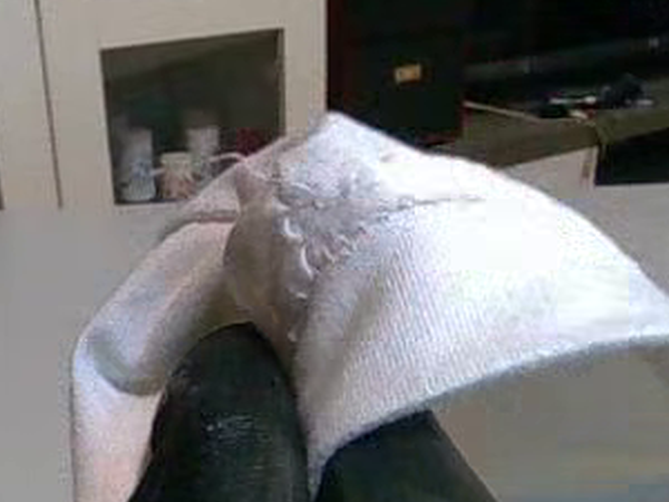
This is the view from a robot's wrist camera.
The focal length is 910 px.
Relative to the camera, the spot at pixel (291, 105) sits at a depth of 109.8 cm.
The nearer to the camera, of the spot at pixel (45, 181) and the spot at pixel (130, 170), is the spot at pixel (45, 181).
Going straight from the spot at pixel (291, 105) to the spot at pixel (500, 351) covers 104.5 cm.
A string stretched from the spot at pixel (230, 12) to the spot at pixel (148, 416) would measure 96.0 cm.
The distance from the camera to the spot at pixel (230, 12) is 101.5 cm.
The spot at pixel (500, 351) appears at a camera distance of 7.1 cm.
In terms of distance to the camera, between the spot at pixel (32, 43) and the spot at pixel (148, 416) the larger belongs to the spot at pixel (32, 43).
